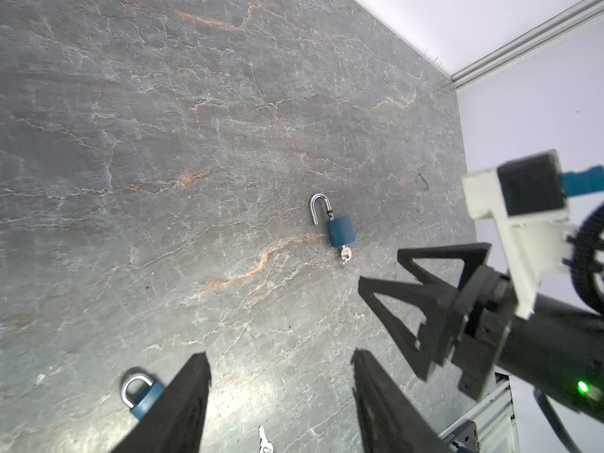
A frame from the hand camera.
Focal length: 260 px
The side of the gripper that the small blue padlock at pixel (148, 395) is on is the left.
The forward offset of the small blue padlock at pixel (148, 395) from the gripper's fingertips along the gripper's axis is 6.1 centimeters.
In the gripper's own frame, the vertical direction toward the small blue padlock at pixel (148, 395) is down.
